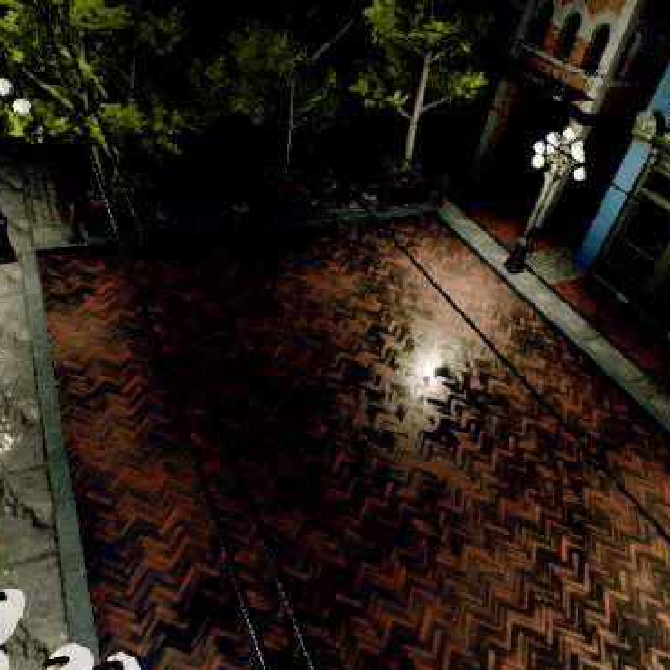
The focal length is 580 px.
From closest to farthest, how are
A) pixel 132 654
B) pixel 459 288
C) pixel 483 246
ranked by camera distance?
pixel 132 654 < pixel 459 288 < pixel 483 246

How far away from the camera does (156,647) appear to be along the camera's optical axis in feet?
23.2

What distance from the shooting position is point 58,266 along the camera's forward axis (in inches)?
450

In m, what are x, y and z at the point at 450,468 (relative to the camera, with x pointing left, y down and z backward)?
(-1.87, 2.06, -9.46)

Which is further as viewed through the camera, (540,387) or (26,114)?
(540,387)

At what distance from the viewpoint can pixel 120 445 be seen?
347 inches

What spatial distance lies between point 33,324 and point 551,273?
37.1 ft

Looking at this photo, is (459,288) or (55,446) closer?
(55,446)

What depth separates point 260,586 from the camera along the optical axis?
772 centimetres

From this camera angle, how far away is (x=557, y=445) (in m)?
10.2

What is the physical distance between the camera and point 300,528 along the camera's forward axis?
27.4 ft

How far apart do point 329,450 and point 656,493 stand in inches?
217

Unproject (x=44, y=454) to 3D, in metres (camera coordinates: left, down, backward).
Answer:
(3.92, 1.55, -8.37)

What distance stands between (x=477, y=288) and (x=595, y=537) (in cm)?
602

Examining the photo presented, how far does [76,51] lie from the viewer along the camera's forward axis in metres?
10.4

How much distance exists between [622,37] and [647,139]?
8.67ft

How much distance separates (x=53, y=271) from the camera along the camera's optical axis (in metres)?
11.3

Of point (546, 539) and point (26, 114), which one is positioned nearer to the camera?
point (546, 539)

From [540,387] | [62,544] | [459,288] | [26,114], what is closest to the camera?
[62,544]

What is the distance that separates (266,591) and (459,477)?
11.2 ft

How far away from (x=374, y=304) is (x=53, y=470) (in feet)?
21.5

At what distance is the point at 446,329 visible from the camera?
11998mm

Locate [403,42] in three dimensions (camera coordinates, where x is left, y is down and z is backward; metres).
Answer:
(-1.55, -6.52, -12.03)
